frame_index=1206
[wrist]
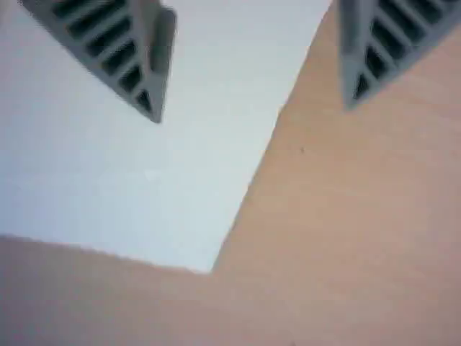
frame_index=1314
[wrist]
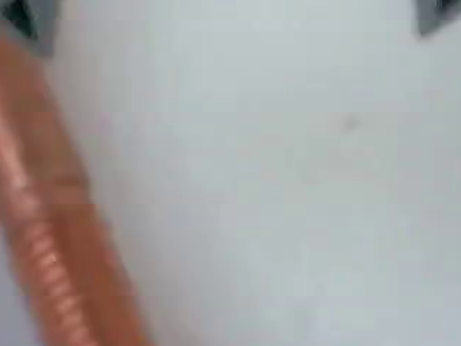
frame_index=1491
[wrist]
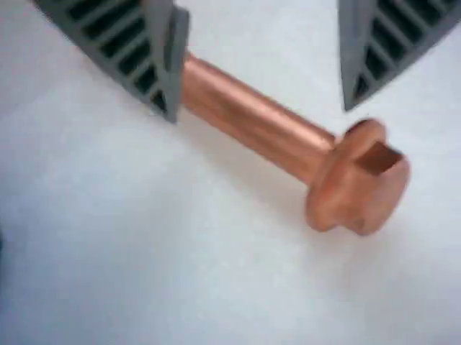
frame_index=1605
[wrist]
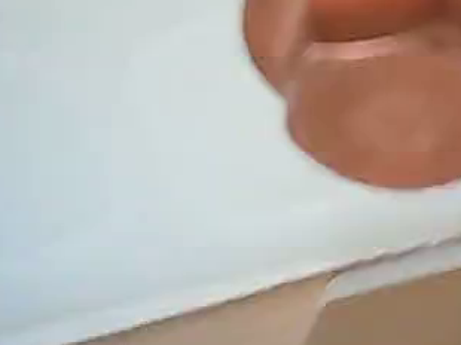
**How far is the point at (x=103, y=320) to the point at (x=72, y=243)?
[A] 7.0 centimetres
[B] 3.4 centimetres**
[B] 3.4 centimetres

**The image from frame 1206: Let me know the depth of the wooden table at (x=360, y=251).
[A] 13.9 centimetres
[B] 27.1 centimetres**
[B] 27.1 centimetres

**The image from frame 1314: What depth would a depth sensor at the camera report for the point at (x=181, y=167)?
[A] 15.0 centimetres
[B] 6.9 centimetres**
[A] 15.0 centimetres

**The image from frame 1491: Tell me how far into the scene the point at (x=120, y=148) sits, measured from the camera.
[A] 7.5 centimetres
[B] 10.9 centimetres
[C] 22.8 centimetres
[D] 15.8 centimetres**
[D] 15.8 centimetres

